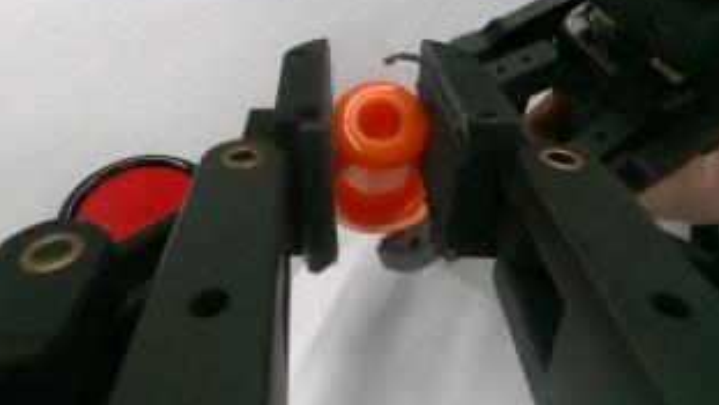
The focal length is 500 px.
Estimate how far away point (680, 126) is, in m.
0.156
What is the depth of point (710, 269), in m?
0.064
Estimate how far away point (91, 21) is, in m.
0.291
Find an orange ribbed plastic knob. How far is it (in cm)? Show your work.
Position in the image: (377, 114)
Opposite edges: (380, 82), (380, 230)
Size in the image = 230 - 82 = 148 px
True size ≈ 3.1 cm
Distance from the camera = focal length × true size / size in the image = 500 × 3.1 / 148 = 10.5 cm
